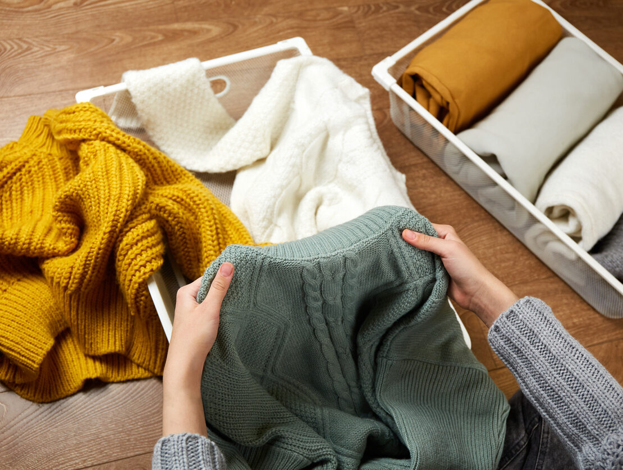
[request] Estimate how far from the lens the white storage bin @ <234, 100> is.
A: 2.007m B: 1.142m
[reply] B
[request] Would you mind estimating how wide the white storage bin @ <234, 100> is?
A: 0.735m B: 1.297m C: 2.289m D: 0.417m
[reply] D
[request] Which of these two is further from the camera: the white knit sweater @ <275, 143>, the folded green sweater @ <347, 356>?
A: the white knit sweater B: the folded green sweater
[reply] A
